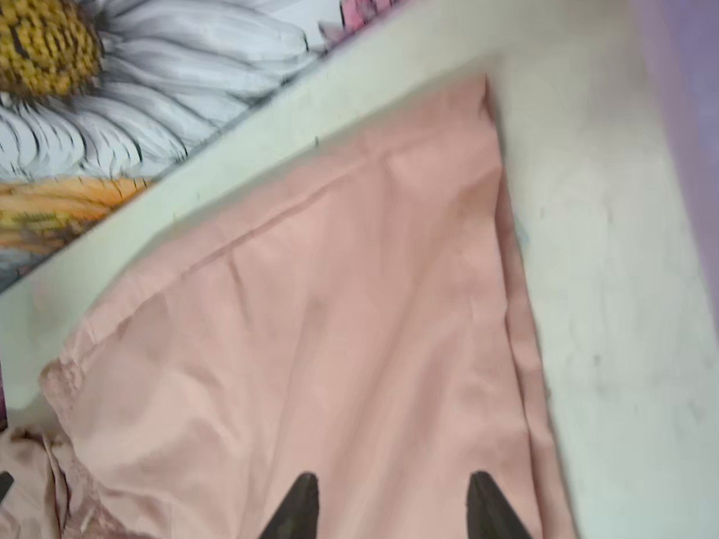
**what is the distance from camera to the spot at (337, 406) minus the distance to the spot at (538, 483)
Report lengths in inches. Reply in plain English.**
The additional distance from the camera to the spot at (337, 406), beyond the spot at (538, 483), is 3.0 inches.

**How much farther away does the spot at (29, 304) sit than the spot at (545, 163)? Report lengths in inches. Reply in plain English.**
The front-to-back separation from the spot at (545, 163) back to the spot at (29, 304) is 15.7 inches.

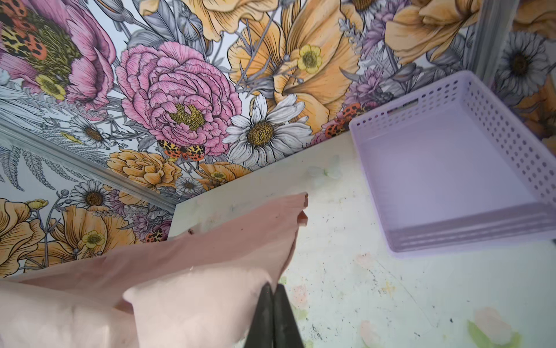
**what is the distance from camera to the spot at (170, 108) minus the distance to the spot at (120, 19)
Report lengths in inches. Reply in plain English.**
The additional distance from the camera to the spot at (170, 108), beyond the spot at (120, 19), is 6.5 inches.

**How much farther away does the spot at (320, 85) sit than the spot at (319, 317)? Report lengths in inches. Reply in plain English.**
The front-to-back separation from the spot at (319, 317) back to the spot at (320, 85) is 3.1 inches.

